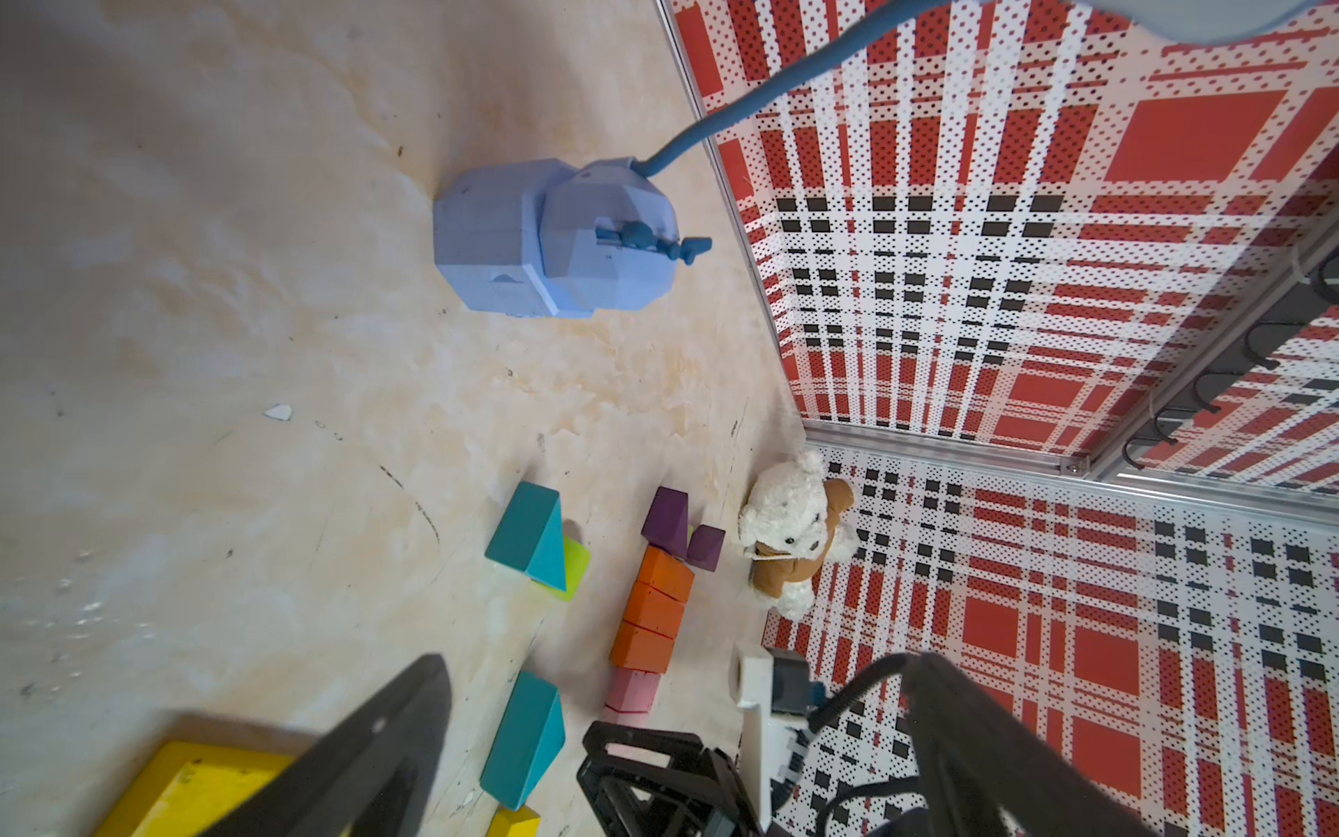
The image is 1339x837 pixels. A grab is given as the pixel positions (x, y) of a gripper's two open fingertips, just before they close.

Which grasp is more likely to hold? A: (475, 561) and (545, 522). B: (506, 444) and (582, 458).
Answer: A

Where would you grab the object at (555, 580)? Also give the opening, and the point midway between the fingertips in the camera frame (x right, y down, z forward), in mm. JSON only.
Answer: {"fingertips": [[471, 611], [549, 442]], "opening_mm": 89, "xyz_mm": [-87, 53, 252]}

